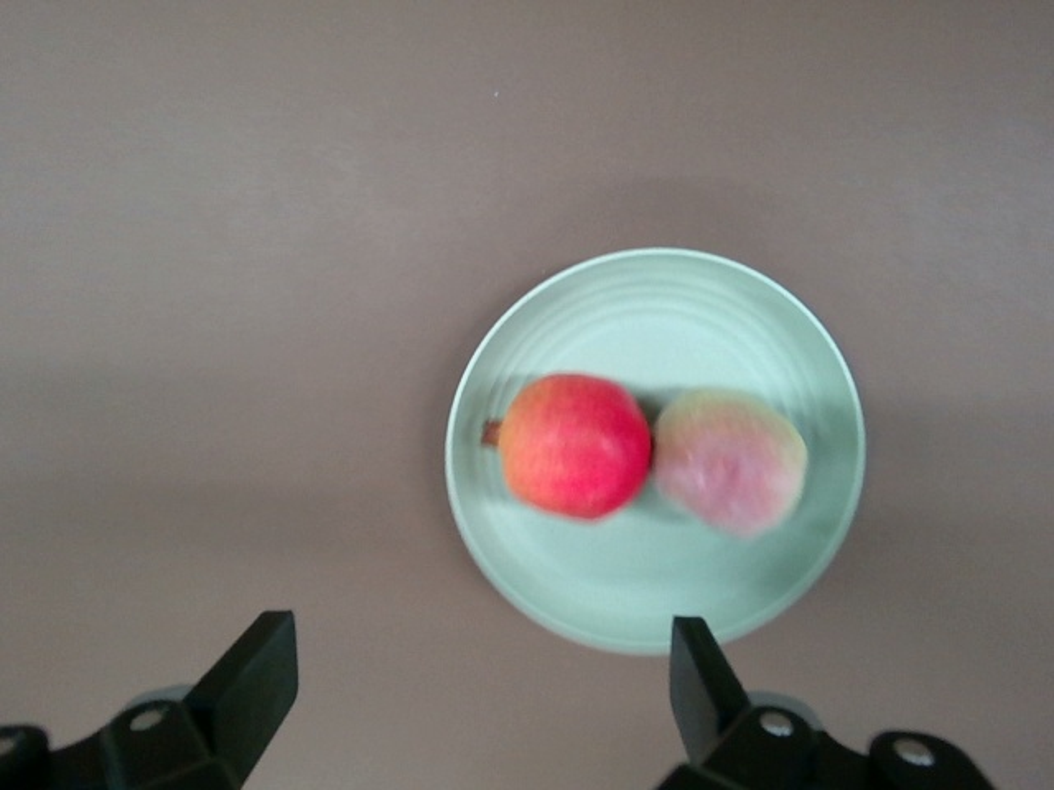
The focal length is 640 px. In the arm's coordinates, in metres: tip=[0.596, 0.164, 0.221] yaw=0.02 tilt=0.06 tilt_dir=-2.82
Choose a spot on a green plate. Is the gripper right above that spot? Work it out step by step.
Green plate: at (664, 321)
Going straight down, the gripper lands at: (524, 479)
Offset right in the image ≈ 0.075 m
Offset up in the image ≈ 0.074 m
Image right, in the arm's axes = (cos(yaw), sin(yaw)) = (cos(0.02), sin(0.02)) = (1.000, 0.020)
Image up, in the arm's axes = (-sin(yaw), cos(yaw)) = (-0.020, 1.000)
Move = offset right * image right + offset up * image up = 0.075 * (1.000, 0.020) + 0.074 * (-0.020, 1.000) = (0.074, 0.075) m
New position = tip + move = (0.596, 0.164) + (0.074, 0.075) = (0.670, 0.239) m
Length of the move = sqrt(0.074^2 + 0.075^2) = 0.105 m
Lined up (within 0.02 m)? 0.105 >= 0.02, so no
